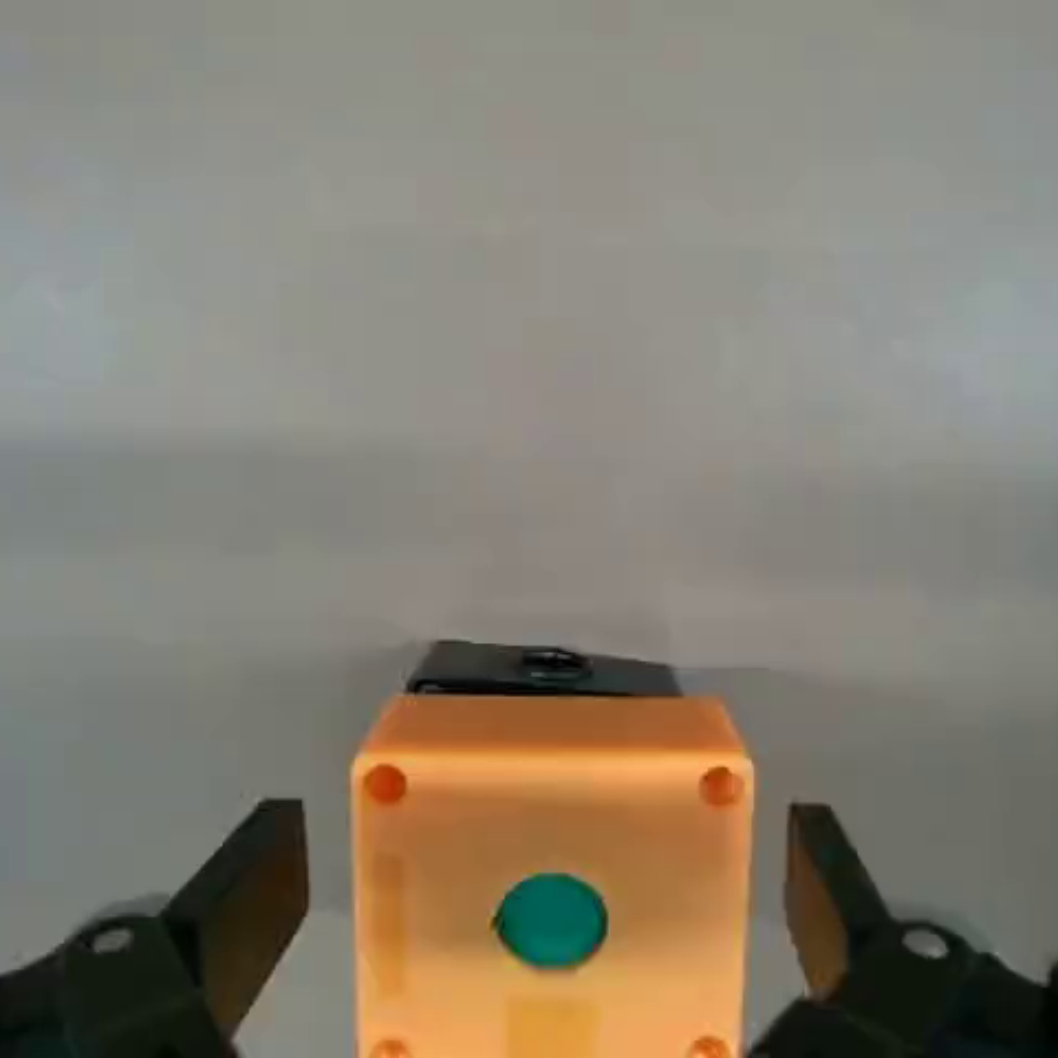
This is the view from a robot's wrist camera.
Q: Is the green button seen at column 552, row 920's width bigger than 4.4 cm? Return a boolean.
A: False
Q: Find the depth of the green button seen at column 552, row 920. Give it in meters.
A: About 0.161 m from the camera.
